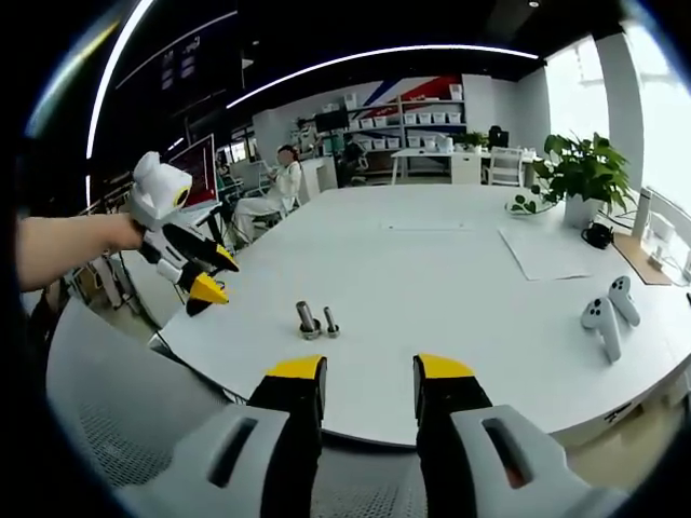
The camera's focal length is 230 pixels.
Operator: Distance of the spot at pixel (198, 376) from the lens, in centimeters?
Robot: 29.7 cm.
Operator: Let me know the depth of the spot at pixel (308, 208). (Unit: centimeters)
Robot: 104.1 cm.
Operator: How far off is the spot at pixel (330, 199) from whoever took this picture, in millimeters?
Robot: 1131 mm.
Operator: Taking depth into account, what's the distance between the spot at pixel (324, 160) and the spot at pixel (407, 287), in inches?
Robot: 161.0 in.
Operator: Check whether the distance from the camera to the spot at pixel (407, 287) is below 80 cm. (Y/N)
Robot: Y.
